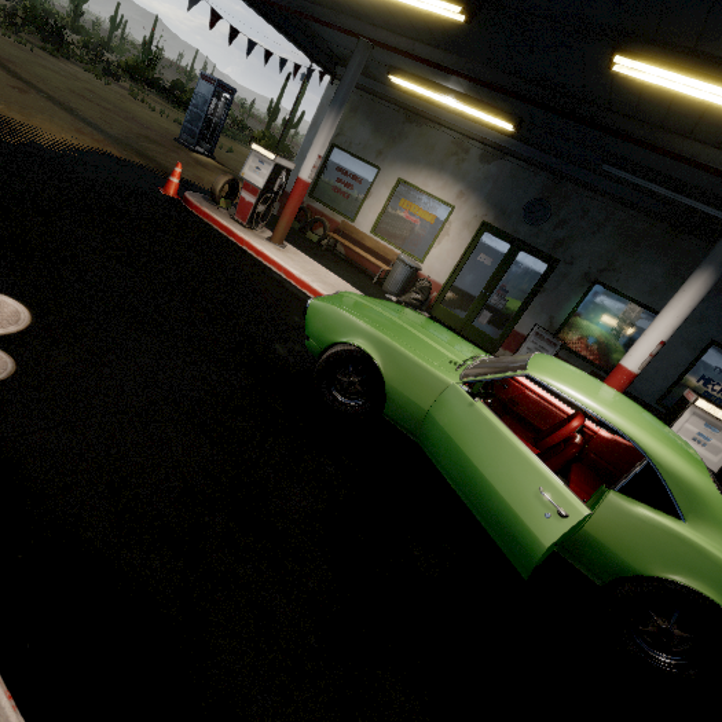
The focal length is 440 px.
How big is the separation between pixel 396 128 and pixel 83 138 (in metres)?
7.48

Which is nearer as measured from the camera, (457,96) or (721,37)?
(721,37)

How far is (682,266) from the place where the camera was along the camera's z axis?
8952mm

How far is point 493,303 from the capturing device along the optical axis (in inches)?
420

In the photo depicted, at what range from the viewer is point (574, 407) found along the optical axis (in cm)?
522

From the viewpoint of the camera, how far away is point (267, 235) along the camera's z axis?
8978 mm

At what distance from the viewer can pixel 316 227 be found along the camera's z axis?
40.7 feet

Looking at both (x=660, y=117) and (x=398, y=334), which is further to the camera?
(x=660, y=117)

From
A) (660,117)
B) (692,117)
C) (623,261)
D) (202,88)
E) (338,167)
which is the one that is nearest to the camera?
(692,117)

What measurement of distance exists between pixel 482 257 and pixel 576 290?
2.18 metres

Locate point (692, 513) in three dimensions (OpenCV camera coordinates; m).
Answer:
(2.37, 1.09, 3.43)

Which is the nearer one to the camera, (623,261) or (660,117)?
(660,117)

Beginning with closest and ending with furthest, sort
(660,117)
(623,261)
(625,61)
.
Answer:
1. (625,61)
2. (660,117)
3. (623,261)

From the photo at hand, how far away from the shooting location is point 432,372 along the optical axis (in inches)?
157

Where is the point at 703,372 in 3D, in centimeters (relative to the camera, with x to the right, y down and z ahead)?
(661, 18, 910)

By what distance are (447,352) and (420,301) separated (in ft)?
21.2

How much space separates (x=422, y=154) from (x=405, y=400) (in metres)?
8.80

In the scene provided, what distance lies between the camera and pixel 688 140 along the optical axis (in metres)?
5.56

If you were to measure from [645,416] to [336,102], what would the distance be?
691 cm

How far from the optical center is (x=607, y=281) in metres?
9.53

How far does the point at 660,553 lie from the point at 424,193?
9.43 meters

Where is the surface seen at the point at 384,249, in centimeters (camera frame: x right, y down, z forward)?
(57, -293, 1142)

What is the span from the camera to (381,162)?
11330 millimetres
